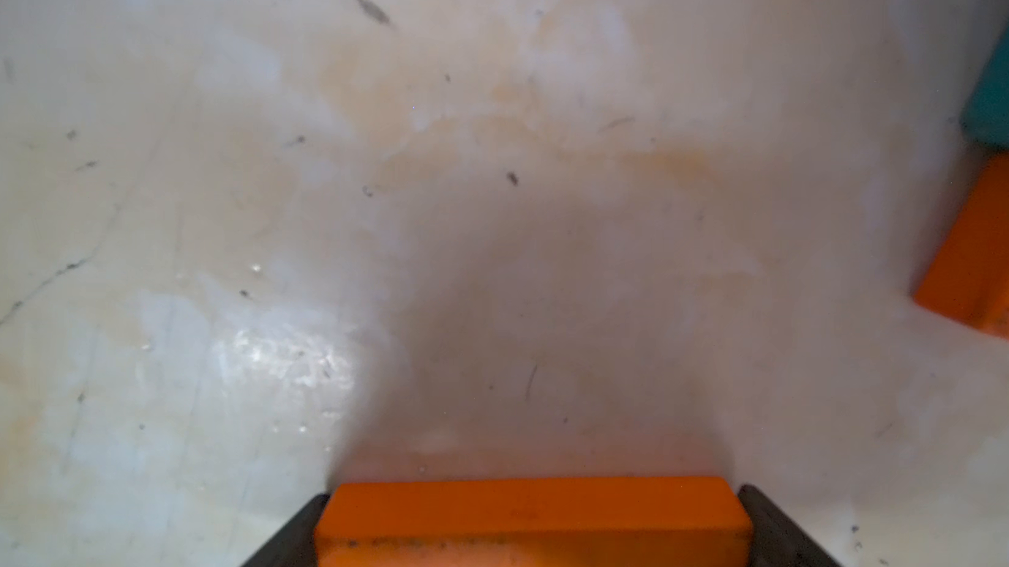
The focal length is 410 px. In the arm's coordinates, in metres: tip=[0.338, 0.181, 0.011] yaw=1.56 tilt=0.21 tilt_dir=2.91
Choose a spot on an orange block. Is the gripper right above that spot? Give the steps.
Orange block: pixel (527, 556)
Where the gripper would land: (519, 525)
Offset right in the picture ≈ 0.001 m
Offset up in the picture ≈ 0.004 m
Picture right, in the arm's axes = (cos(yaw), sin(yaw)) = (cos(1.56), sin(1.56)) = (0.011, 1.000)
Picture up, in the arm's axes = (-sin(yaw), cos(yaw)) = (-1.000, 0.011)
Move = offset right × picture right + offset up × picture up = 0.001 × (0.011, 1.000) + 0.004 × (-1.000, 0.011) = (-0.004, 0.001) m
Goal = tip + move = (0.338, 0.181) + (-0.004, 0.001) = (0.334, 0.182) m
Distance to move = √((-0.004)² + 0.001²) = 0.004 m
Lined up (within 0.02 m)? 0.004 < 0.02, so yes
